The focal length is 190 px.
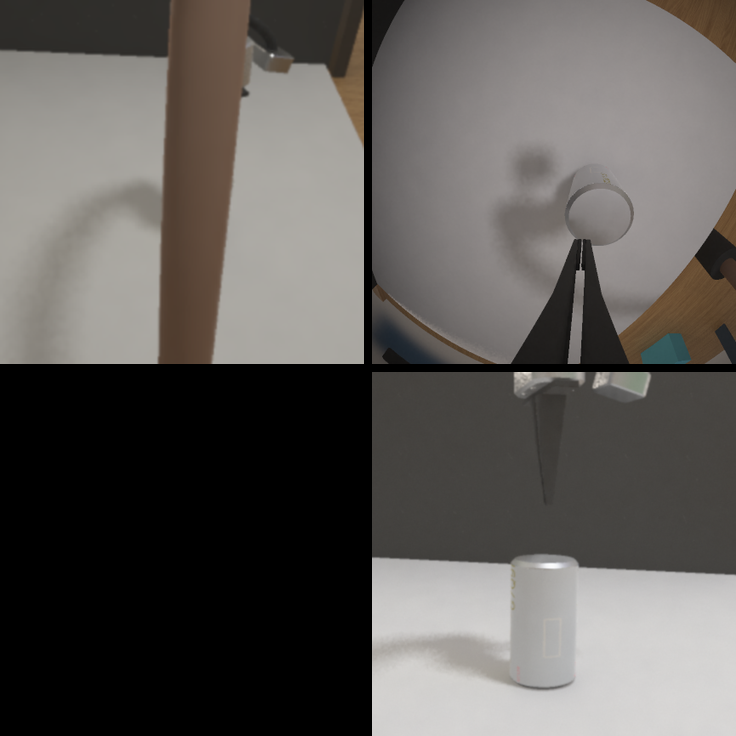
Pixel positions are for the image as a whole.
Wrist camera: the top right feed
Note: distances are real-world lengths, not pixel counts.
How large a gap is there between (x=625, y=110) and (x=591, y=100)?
52mm

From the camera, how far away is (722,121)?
0.720ft

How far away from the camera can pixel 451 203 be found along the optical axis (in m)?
0.339

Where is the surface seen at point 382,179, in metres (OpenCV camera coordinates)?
(-0.467, -0.008, 0.370)

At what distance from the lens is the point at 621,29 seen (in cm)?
21.7

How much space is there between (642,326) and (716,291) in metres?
0.945

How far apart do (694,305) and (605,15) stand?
97.65 inches

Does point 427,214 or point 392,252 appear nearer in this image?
point 427,214

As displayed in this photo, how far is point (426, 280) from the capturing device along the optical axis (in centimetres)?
43.5

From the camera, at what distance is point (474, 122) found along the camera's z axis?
292 millimetres

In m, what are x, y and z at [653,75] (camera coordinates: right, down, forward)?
(0.144, -0.164, 0.228)

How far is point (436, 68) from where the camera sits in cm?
27.9

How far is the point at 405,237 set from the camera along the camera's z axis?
1.315 ft

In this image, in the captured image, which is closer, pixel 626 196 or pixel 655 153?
pixel 626 196

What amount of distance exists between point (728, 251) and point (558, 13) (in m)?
0.555

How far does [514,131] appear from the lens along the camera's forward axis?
285 mm

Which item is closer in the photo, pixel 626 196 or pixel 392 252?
pixel 626 196

